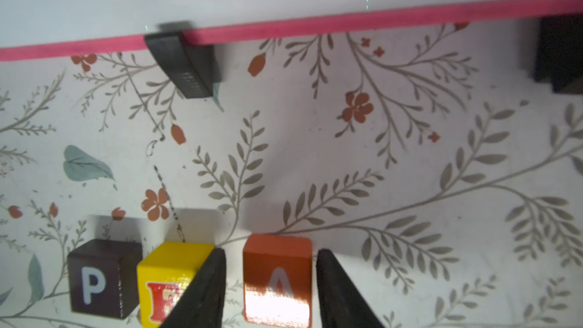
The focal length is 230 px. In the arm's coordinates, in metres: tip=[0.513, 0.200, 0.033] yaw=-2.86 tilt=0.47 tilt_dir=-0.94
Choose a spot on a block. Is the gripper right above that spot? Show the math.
Block: pixel (277, 258)
Spot straight below the gripper: (272, 265)
Gap right in the image ≈ 0.002 m
Gap up in the image ≈ 0.004 m
Image right, in the arm's axes = (cos(yaw), sin(yaw)) = (cos(-2.86), sin(-2.86)) = (-0.961, -0.278)
Image up, in the arm's axes = (-sin(yaw), cos(yaw)) = (0.278, -0.961)
Move = gap right * image right + gap up * image up = 0.002 * (-0.961, -0.278) + 0.004 * (0.278, -0.961) = (-0.001, -0.004) m
New position = tip + move = (0.513, 0.200) + (-0.001, -0.004) = (0.512, 0.196) m
Distance to move = sqrt((-0.001)^2 + (-0.004)^2) = 0.004 m
Lined up (within 0.02 m)? 0.004 < 0.02, so yes
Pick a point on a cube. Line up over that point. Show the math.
Cube: pixel (167, 269)
Spot straight below the gripper: (272, 265)
Gap right in the image ≈ -0.045 m
Gap up in the image ≈ -0.004 m
Image right, in the arm's axes = (cos(yaw), sin(yaw)) = (cos(-2.86), sin(-2.86)) = (-0.961, -0.278)
Image up, in the arm's axes = (-sin(yaw), cos(yaw)) = (0.278, -0.961)
Move = gap right * image right + gap up * image up = -0.045 * (-0.961, -0.278) + (-0.004) * (0.278, -0.961) = (0.042, 0.016) m
New position = tip + move = (0.513, 0.200) + (0.042, 0.016) = (0.555, 0.216) m
Distance to move = sqrt(0.042^2 + 0.016^2) = 0.045 m
Already lined up (within 0.02 m)? 0.045 >= 0.02, so no
